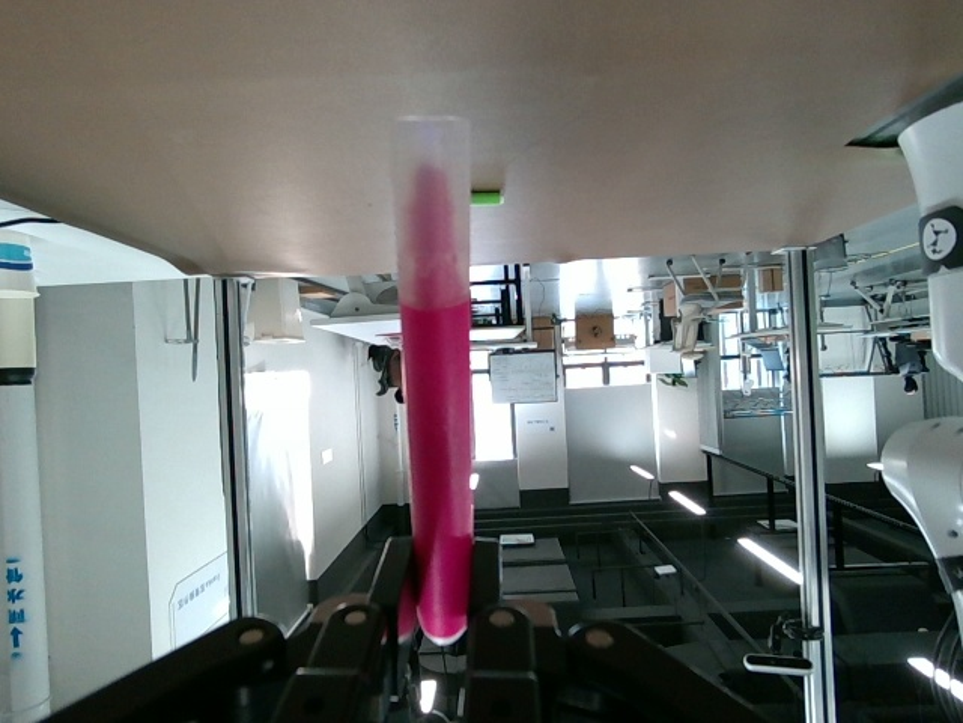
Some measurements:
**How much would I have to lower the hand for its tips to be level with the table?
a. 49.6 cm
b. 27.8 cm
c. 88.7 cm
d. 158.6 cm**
b

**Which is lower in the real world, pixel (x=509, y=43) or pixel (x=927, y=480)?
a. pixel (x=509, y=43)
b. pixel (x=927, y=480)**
a

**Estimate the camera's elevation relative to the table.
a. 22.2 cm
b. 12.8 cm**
a

